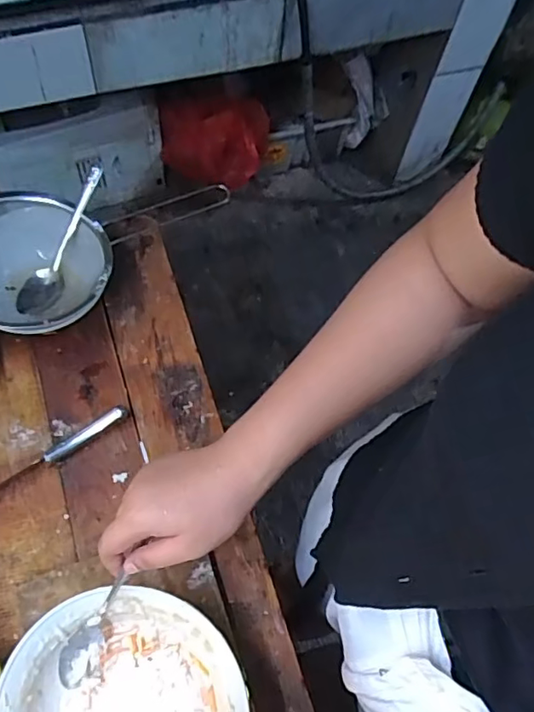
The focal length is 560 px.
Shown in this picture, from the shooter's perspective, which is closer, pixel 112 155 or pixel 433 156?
pixel 112 155

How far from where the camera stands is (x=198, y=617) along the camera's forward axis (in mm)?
413

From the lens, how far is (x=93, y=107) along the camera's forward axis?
1357mm

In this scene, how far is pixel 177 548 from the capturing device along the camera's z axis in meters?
0.366

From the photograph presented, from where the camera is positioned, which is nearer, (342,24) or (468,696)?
(468,696)

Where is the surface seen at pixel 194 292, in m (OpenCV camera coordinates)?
(-0.198, -0.151, 1.493)

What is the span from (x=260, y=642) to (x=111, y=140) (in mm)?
1325

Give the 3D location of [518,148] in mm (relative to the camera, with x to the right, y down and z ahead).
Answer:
(697, -564, 1791)

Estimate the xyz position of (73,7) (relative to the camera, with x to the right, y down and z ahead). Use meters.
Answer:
(-0.358, -0.616, 1.081)

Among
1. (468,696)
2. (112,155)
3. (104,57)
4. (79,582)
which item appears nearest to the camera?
(468,696)

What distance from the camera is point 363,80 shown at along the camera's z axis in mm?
1649

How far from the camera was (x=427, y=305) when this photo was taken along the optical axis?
1.279 ft

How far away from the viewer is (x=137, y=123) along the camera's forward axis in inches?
57.60

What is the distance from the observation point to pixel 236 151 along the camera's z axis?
1611 mm

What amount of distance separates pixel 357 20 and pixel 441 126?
47.2 cm

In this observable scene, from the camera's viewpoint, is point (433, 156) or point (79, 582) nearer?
point (79, 582)

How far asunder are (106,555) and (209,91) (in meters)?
1.342

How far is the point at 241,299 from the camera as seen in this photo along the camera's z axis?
1550mm

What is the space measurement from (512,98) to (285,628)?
1.659 metres

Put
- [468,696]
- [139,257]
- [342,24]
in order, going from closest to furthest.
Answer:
[468,696], [139,257], [342,24]

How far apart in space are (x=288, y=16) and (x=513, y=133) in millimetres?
826

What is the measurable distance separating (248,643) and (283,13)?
1234mm

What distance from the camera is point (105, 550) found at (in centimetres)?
37.3
